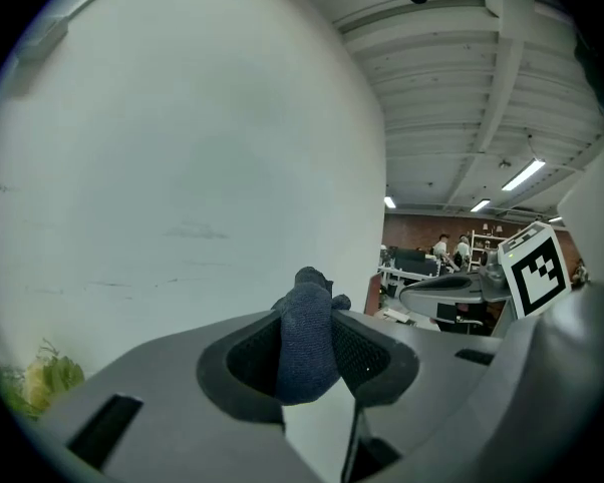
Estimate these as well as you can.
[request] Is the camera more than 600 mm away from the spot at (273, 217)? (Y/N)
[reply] N
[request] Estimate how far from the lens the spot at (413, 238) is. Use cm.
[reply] 425.1 cm
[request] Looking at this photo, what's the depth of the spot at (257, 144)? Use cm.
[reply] 30.5 cm
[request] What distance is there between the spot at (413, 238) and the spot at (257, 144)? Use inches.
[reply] 213.6 in
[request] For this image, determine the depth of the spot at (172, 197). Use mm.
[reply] 202 mm
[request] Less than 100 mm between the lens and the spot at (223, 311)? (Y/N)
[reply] N
